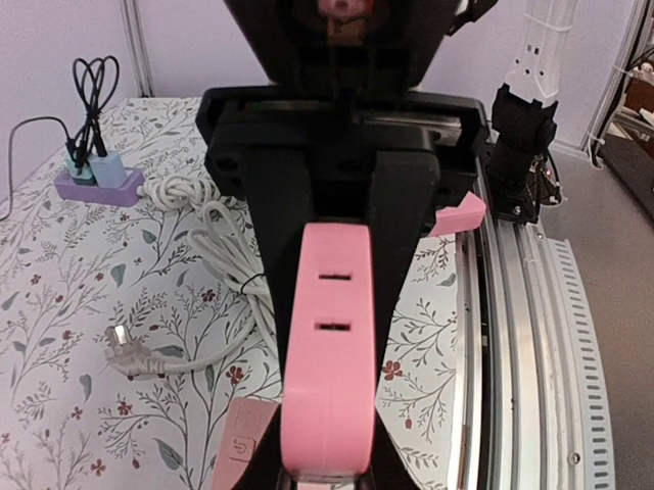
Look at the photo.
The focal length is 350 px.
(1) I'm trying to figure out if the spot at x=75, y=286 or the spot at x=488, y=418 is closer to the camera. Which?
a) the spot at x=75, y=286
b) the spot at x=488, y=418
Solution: b) the spot at x=488, y=418
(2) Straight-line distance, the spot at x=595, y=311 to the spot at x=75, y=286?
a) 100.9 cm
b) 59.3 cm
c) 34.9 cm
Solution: b) 59.3 cm
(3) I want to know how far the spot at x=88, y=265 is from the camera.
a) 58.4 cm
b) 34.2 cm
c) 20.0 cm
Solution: b) 34.2 cm
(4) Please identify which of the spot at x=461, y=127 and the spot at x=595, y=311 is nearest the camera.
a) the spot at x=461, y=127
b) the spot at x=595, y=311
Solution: a) the spot at x=461, y=127
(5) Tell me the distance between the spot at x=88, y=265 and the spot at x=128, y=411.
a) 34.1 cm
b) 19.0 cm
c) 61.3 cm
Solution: b) 19.0 cm
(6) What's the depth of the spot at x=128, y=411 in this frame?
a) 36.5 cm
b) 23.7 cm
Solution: b) 23.7 cm
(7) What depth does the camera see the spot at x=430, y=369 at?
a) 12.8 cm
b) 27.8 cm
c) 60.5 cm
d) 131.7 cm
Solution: b) 27.8 cm
